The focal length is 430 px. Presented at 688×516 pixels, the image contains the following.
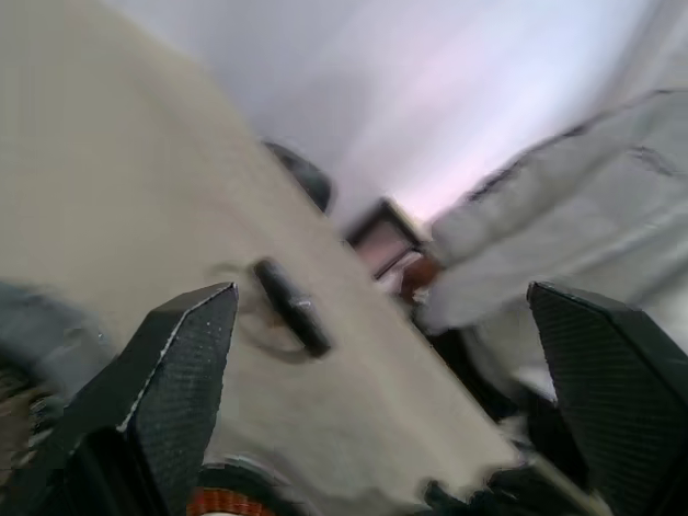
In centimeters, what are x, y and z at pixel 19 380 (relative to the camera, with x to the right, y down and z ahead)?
(-9.9, 3.7, 13.0)

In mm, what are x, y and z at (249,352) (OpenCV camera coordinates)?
(-64, 63, 290)

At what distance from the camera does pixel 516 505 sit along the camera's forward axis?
0.570 ft

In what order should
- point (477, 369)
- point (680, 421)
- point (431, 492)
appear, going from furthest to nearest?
point (477, 369)
point (431, 492)
point (680, 421)

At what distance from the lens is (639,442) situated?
0.223ft

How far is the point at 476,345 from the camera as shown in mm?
858

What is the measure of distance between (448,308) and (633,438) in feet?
2.713

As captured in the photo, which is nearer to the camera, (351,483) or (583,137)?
(351,483)

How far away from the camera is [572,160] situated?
34.33 inches

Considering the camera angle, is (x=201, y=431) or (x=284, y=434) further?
(x=284, y=434)

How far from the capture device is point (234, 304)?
0.104 m

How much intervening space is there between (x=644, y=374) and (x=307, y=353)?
294 mm

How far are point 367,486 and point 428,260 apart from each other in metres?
0.690

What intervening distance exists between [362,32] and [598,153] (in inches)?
21.39

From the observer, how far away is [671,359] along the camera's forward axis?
2.61 inches

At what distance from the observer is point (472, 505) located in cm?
19.2

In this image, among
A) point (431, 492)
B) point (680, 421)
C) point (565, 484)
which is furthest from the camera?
point (431, 492)

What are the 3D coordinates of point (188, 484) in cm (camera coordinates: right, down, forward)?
(-2.7, 3.9, 7.4)

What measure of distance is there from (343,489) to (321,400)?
6.6cm

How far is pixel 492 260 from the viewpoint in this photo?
86.1cm

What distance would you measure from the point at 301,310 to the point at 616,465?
10.75 inches

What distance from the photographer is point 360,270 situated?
0.799 metres

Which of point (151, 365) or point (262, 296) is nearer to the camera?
point (151, 365)
